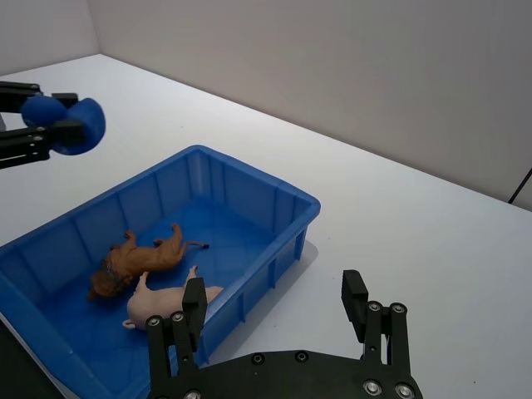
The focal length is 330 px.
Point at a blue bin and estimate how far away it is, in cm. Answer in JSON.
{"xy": [283, 217], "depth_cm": 36.1}
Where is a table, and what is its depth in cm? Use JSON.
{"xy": [432, 241], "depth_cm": 39.0}
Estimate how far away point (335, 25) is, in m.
0.481
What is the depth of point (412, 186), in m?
0.472
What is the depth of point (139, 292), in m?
0.283
